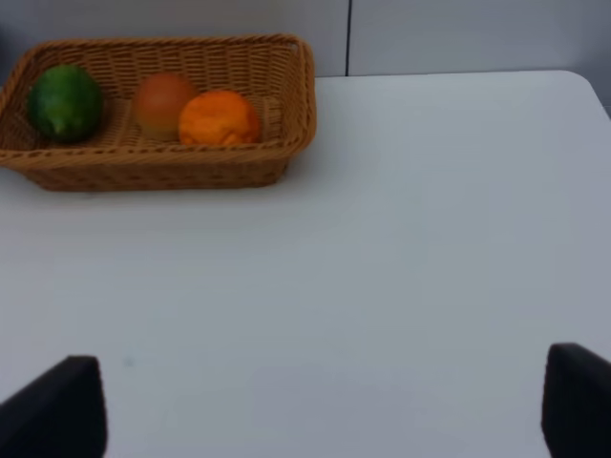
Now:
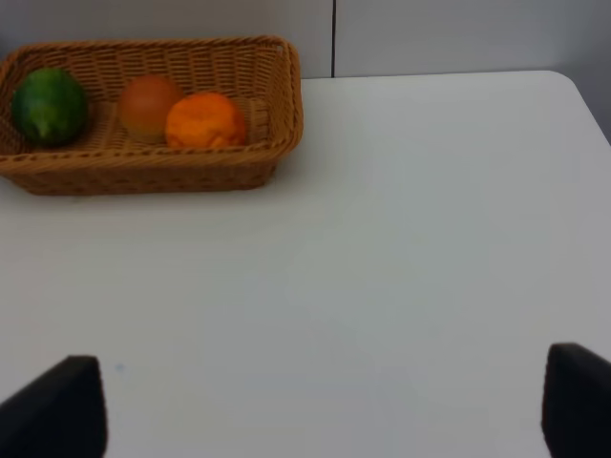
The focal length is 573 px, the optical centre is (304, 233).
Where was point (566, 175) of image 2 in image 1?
[582, 176]
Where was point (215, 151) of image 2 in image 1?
[228, 148]
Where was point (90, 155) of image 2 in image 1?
[104, 151]
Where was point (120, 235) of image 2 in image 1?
[133, 231]
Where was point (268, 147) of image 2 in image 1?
[281, 145]
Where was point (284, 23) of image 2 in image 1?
[298, 21]
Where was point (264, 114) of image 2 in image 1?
[278, 112]
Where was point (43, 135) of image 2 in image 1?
[58, 131]
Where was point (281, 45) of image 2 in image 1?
[295, 43]
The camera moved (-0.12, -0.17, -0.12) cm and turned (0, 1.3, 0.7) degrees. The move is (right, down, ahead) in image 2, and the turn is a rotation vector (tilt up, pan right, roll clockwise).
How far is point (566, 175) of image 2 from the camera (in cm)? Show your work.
Same point in image 1: (582, 176)
Lens distortion: small
Without the rotation = (582, 176) rotated by (0, -1.3, -0.7) degrees = (565, 173)
Parallax in y = 173 - 175 = -2 px, too small to triangulate
Estimated depth ≈ 54.9 cm
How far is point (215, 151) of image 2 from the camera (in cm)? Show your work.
Same point in image 1: (228, 148)
Lens distortion: small
Without the rotation = (228, 148) rotated by (0, -1.3, -0.7) degrees = (214, 149)
Parallax in y = 149 - 151 = -2 px, too small to triangulate
Estimated depth ≈ 48.0 cm
